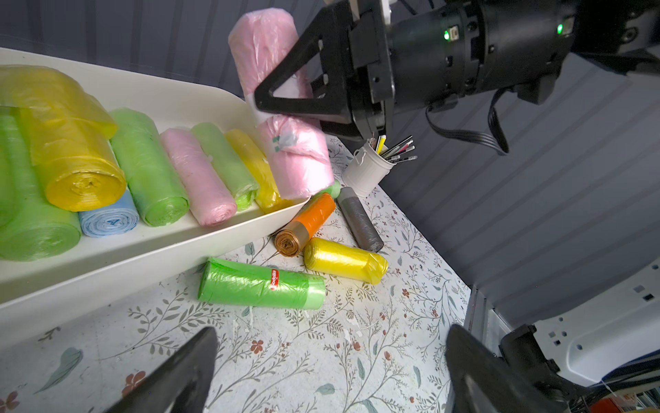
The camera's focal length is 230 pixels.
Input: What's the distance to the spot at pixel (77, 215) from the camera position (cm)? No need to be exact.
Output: Depth: 21 cm.
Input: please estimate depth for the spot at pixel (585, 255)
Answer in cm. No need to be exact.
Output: About 51 cm from the camera.
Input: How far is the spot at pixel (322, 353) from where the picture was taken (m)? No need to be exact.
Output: Estimated at 0.29 m.
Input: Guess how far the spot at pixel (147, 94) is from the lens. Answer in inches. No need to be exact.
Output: Somewhere near 13 in.
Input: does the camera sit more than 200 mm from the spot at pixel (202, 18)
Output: yes
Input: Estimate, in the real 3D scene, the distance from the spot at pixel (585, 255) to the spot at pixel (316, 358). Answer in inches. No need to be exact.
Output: 25 in
